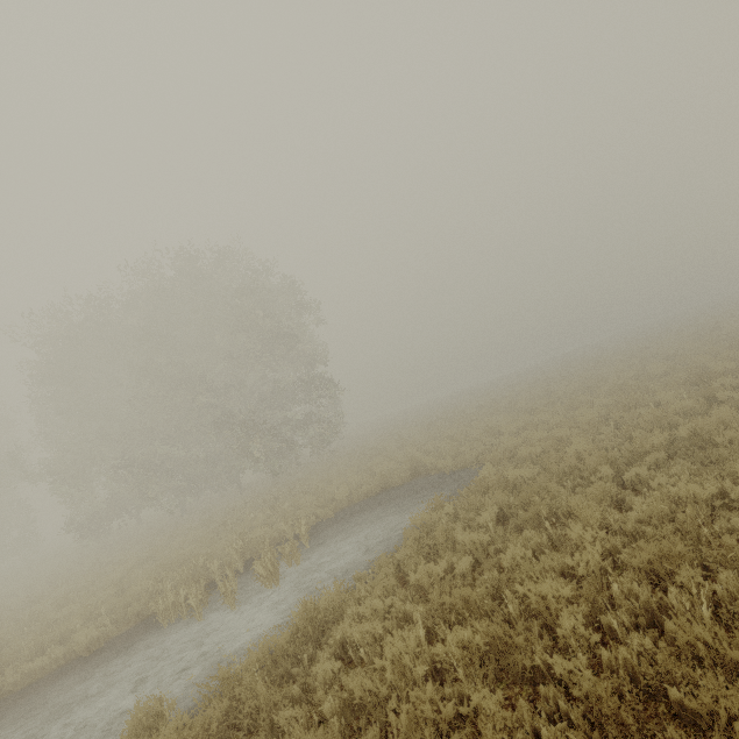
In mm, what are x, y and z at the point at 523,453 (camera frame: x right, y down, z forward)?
(4359, 2413, 10581)

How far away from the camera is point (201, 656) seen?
7.19 meters

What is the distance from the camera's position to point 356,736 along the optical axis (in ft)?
13.5

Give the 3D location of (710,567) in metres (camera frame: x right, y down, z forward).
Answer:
(3.89, 2.27, 4.24)

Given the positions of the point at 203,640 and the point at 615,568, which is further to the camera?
the point at 203,640

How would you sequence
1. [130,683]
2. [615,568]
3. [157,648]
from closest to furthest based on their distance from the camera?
[615,568] < [130,683] < [157,648]

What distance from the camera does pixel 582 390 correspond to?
18.3 metres

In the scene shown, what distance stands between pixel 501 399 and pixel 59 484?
2808 centimetres

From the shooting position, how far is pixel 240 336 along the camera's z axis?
22404mm

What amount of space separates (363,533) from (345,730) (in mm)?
6635

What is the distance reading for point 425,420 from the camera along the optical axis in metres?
30.6

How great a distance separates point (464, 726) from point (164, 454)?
22.8 meters

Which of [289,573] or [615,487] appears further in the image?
[289,573]

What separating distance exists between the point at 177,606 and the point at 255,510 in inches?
374

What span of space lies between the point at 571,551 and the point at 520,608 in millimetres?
1706

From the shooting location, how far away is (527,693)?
12.7ft

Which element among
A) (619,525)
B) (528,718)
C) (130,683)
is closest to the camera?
(528,718)

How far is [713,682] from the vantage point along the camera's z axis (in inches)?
108

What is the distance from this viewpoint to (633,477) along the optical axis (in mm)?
7140

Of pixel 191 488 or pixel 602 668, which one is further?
pixel 191 488

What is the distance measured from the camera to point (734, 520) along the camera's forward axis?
16.5 ft

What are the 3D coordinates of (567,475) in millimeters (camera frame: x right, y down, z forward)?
(4524, 2450, 8518)

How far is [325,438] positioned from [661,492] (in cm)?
2144
